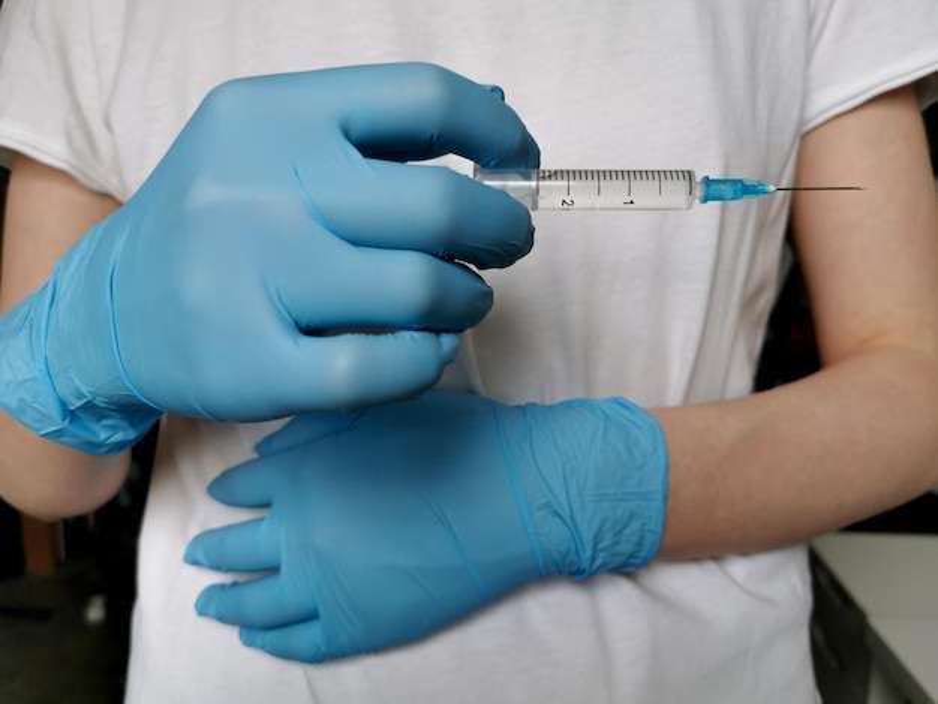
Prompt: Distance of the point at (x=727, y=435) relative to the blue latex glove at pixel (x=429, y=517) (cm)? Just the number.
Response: 12.4

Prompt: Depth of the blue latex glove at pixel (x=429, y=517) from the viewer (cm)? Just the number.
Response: 43.1

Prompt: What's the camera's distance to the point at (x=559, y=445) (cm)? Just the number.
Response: 43.9

